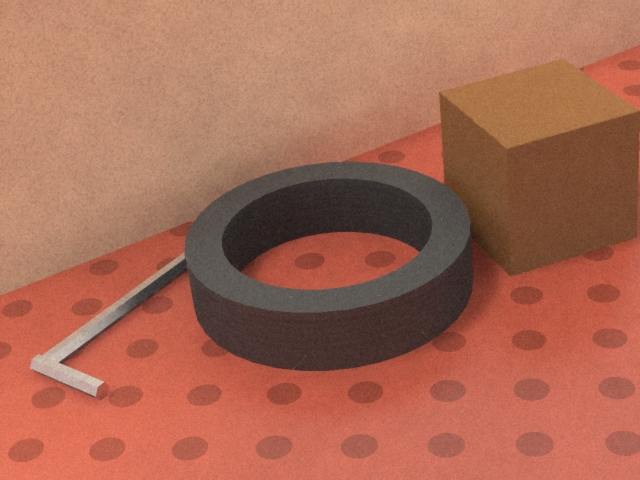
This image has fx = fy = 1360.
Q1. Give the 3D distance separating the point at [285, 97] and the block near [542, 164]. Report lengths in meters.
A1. About 0.124m.

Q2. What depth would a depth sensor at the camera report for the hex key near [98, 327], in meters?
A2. About 0.485m.

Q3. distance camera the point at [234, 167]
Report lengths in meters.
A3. About 0.553m.

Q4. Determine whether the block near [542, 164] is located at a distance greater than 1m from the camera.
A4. No.

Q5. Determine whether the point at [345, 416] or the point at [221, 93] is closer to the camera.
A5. The point at [345, 416].

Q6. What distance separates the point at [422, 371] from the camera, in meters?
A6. About 0.452m.

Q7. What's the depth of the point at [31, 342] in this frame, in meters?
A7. About 0.489m.

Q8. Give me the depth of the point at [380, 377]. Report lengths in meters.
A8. About 0.451m.

